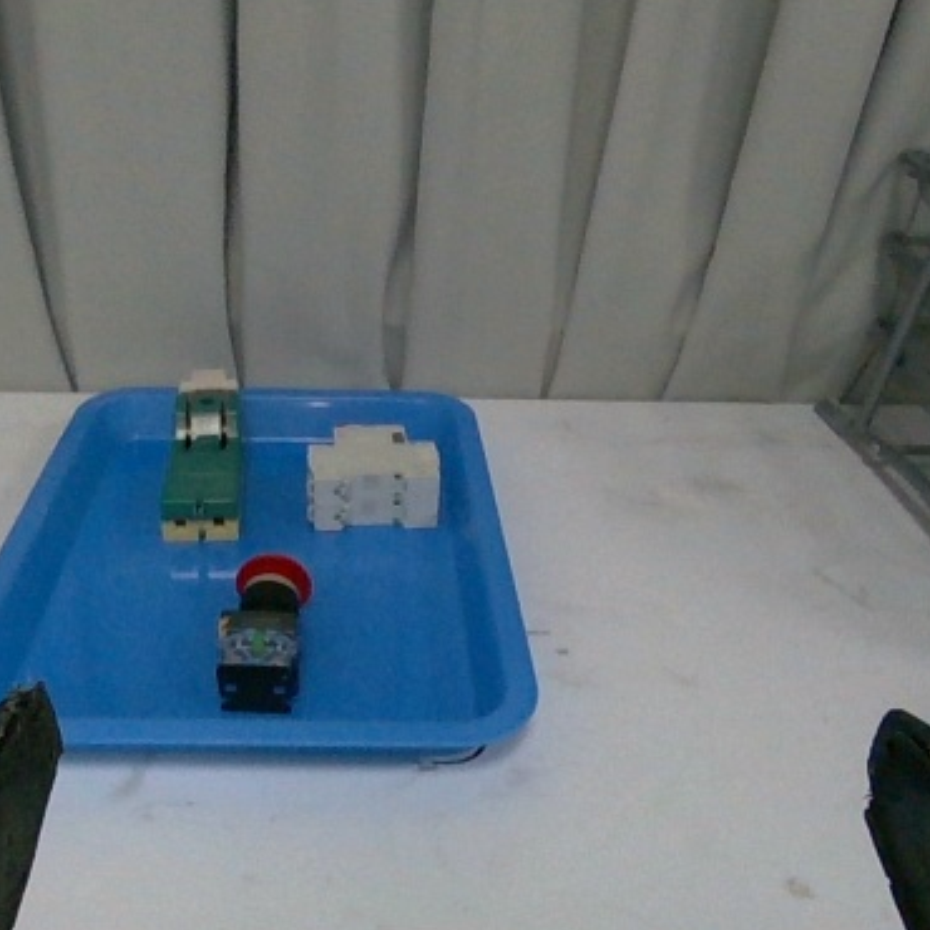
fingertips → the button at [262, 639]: 0.365 m
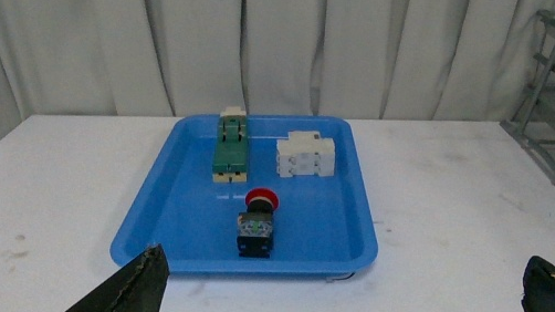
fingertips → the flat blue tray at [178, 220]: 0.441 m
